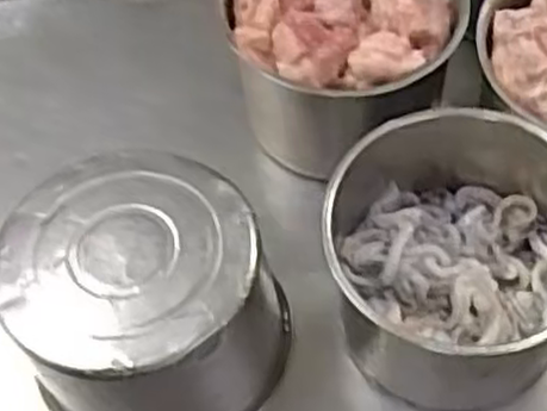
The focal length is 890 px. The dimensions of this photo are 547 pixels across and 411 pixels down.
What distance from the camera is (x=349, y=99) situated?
2.001 feet

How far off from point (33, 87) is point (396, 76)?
338 mm

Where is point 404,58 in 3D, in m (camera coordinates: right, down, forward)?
(0.092, -0.102, 0.626)

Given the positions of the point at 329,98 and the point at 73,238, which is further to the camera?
the point at 329,98

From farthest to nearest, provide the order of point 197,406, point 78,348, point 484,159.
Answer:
point 484,159 > point 197,406 > point 78,348

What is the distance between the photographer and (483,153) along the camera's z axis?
63.0 cm

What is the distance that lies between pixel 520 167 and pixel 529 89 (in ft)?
0.20

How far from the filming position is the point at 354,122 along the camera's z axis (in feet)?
2.07

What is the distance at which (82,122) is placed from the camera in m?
0.76

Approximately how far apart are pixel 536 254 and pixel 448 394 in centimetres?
12.6

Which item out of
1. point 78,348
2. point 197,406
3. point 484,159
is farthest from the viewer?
point 484,159

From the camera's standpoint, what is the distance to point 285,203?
0.75 meters

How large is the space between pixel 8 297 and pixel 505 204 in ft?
1.06

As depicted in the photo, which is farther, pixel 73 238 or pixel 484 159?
pixel 484 159

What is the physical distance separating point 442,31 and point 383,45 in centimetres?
4.5

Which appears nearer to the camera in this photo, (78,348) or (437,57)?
(78,348)

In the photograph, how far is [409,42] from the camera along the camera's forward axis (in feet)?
2.09

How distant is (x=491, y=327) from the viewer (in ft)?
1.87

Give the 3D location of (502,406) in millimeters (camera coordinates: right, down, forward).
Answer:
(157, 138, 587)

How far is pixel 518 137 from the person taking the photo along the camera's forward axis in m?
0.60

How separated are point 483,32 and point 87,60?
0.35 metres

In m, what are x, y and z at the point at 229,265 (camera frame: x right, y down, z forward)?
(-0.025, 0.036, 0.538)

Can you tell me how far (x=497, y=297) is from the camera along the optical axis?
593 mm
